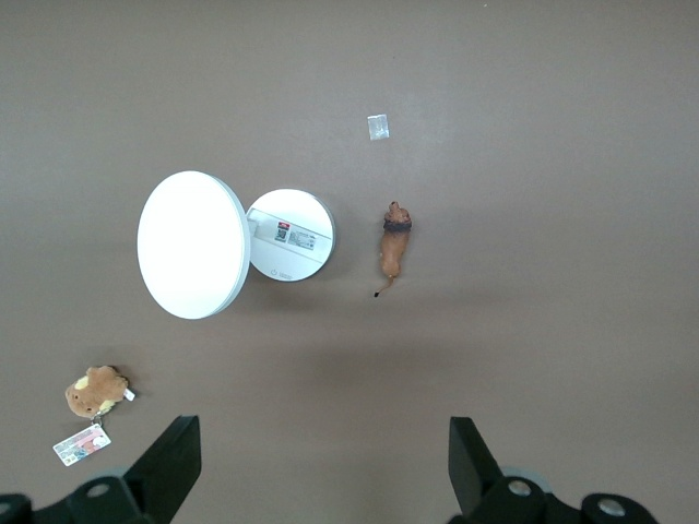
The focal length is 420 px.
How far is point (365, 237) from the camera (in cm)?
56.4
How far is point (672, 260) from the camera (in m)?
0.54
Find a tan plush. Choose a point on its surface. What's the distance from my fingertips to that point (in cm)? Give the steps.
Where the fingertips would meet: pixel (326, 426), depth ~ 16.4 cm
Tan plush: pixel (93, 395), depth ~ 58.2 cm
Forward = object depth - fingertip depth = 58.2 - 16.4 = 41.8 cm
Right of the fingertips ~ -34.9 cm
Down from the fingertips ~ 11.7 cm
Straight-line distance = sqrt(forward**2 + right**2 + down**2) = sqrt(41.8**2 + (-34.9)**2 + 11.7**2) = 55.7 cm
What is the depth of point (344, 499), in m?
0.62
